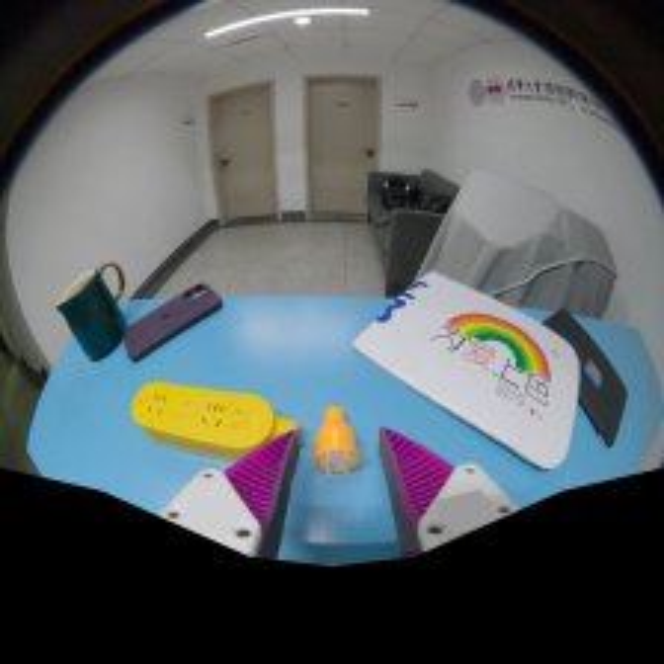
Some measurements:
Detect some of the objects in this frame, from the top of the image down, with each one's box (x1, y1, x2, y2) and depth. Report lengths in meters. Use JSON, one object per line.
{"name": "beige door", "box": [308, 77, 379, 213], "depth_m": 2.353}
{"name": "beige door", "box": [210, 83, 279, 222], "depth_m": 2.367}
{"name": "dark gray sofa", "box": [368, 169, 459, 296], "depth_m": 1.469}
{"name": "black bag", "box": [382, 175, 421, 210], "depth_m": 2.168}
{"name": "black bag", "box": [421, 196, 454, 213], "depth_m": 1.727}
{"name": "white rainbow bag", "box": [353, 273, 578, 468], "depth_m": 0.264}
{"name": "purple smartphone", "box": [124, 285, 222, 362], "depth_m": 0.342}
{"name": "yellow power strip", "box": [133, 382, 299, 459], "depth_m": 0.190}
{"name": "orange plug", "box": [314, 406, 362, 474], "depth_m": 0.172}

